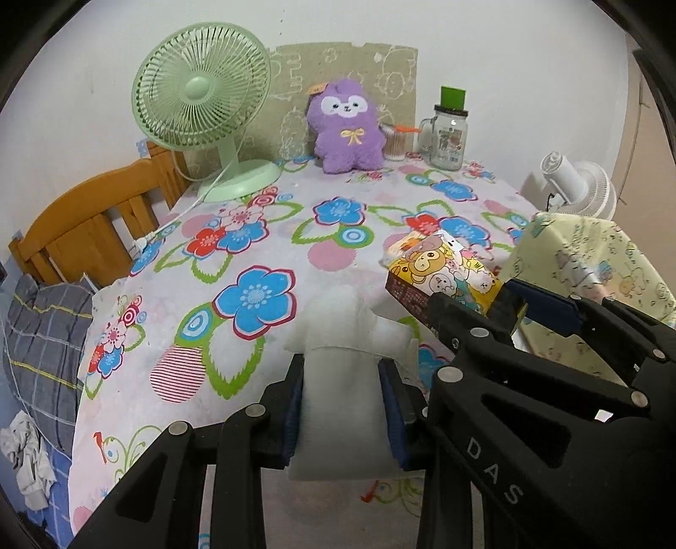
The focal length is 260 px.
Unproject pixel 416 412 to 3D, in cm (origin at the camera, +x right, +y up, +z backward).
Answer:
(2.3, -3.6, -7.1)

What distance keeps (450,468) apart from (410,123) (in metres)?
0.672

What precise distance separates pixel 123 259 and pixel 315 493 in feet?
2.735

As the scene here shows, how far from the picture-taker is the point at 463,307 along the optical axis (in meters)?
0.104

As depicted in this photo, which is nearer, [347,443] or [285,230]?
[347,443]

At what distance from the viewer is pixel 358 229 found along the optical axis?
12.61 inches

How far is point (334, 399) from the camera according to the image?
0.294 ft

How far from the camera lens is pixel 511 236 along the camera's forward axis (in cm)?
30.9

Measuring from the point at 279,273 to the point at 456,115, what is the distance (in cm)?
45.5

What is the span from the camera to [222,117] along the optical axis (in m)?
0.285

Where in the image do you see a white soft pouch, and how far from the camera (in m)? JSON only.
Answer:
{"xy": [344, 359], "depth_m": 0.098}

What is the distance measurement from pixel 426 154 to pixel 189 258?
0.554m

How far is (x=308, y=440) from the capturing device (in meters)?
0.081

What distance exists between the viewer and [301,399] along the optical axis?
0.089 metres

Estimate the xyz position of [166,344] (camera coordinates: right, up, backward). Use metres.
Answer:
(-0.169, -0.048, -0.209)

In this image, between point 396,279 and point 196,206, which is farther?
point 196,206

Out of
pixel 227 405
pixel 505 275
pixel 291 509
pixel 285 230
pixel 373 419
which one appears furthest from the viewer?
pixel 285 230

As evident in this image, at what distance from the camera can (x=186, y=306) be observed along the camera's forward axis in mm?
241

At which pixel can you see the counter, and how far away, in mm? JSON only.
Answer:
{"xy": [254, 203], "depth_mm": 389}
